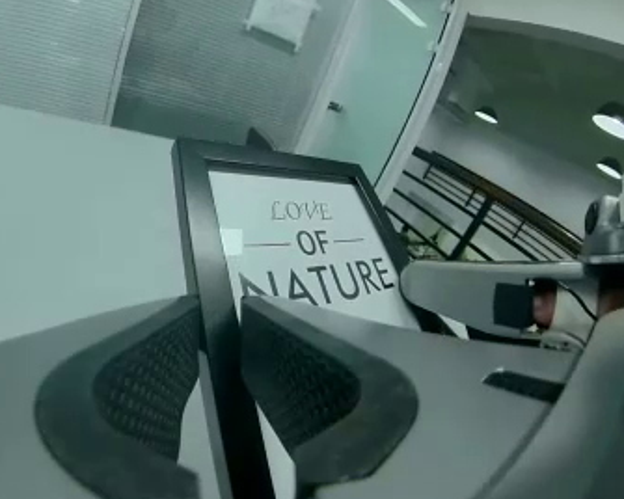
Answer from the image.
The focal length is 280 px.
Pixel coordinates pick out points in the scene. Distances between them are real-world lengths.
Operator: Let me check the distance from point (86, 67) to point (406, 84). Reply in plain English.
Robot: 2.340 m or so.
Operator: I'd like the distance from the camera to point (369, 211). Reply in plain English.
Robot: 0.190 m or so.
Operator: what is the distance from camera to point (300, 84) minus the distance to point (304, 270)
Reply in plain English.
Robot: About 1.318 m.
Operator: i need the depth for point (406, 84)
Reply in plain English.
Robot: 2.142 m.
Operator: camera distance: point (470, 161) less than point (164, 2)? Return a boolean.
Robot: False
Operator: From this vantage point, how far off is point (86, 67)? Reply in plain English.
Robot: Depth: 0.790 m.
